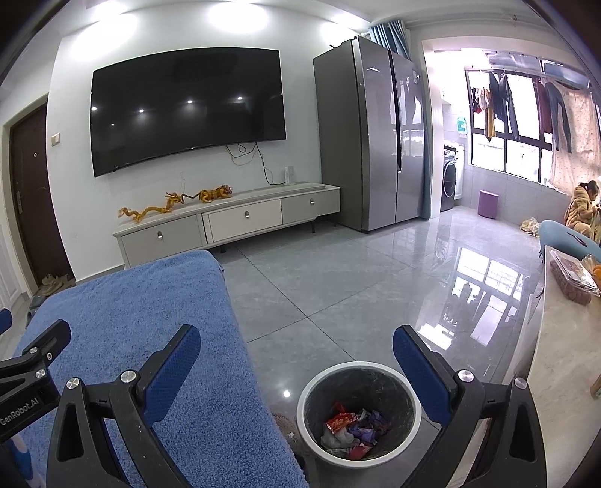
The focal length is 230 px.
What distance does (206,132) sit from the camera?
56.35 inches

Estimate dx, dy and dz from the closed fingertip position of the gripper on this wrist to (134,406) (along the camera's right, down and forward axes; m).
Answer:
(-0.054, 0.011, -0.079)

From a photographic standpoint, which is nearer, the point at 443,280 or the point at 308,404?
the point at 308,404

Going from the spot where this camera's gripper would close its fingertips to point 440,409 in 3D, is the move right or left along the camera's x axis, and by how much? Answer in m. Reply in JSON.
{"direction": "right", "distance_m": 0.052}

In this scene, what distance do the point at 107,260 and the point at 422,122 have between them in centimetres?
314.0

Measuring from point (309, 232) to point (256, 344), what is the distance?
1.328m

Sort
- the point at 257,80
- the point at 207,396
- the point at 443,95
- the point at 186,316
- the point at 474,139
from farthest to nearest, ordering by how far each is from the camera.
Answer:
the point at 474,139
the point at 443,95
the point at 257,80
the point at 186,316
the point at 207,396

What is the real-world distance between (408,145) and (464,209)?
1848 mm

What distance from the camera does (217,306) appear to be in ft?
1.164

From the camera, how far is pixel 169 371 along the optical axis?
0.255 feet

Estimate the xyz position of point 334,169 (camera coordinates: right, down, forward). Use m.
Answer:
(0.347, -0.845, 1.962)

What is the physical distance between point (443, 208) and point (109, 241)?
3.600 m

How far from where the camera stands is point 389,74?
138.7 cm

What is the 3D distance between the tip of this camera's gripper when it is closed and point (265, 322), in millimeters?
925

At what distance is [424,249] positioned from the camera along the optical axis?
1599 millimetres

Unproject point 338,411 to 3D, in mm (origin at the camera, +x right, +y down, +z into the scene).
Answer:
(104, 370, 479)

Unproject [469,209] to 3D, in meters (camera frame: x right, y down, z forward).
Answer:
(2.713, -0.827, 2.803)

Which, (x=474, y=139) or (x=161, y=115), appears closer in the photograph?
(x=161, y=115)

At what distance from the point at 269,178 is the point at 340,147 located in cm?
68.2

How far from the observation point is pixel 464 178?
2.726 m

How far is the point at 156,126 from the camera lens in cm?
121.1

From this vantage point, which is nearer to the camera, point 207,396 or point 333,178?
point 207,396

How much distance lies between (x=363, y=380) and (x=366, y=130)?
66.89 inches

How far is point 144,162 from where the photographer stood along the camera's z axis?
4.286ft

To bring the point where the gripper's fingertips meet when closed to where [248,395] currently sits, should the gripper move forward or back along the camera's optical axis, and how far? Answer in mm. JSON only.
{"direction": "forward", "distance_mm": 82}

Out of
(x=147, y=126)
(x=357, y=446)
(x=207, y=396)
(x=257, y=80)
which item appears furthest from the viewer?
(x=257, y=80)

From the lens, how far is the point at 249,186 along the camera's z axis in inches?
72.23
